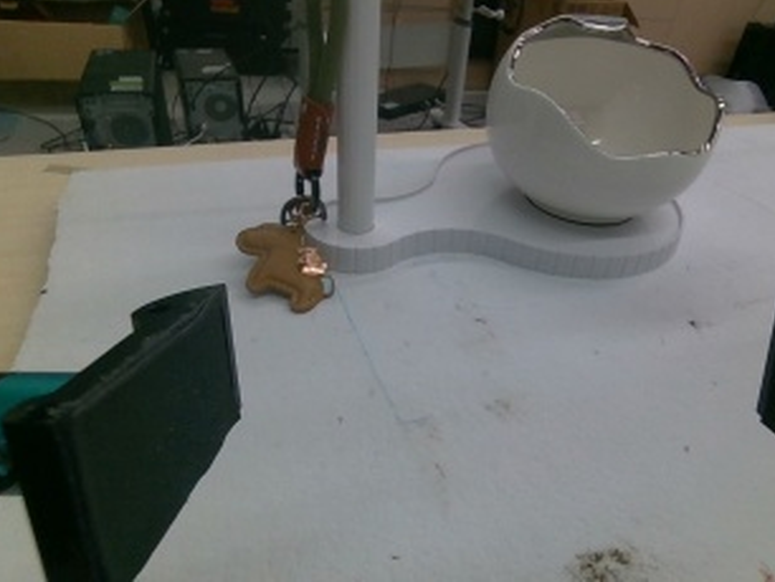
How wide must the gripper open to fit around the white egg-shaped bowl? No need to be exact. 12 cm
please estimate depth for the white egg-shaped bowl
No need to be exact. 38 cm
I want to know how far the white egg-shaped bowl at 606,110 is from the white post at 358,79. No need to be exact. 20 cm
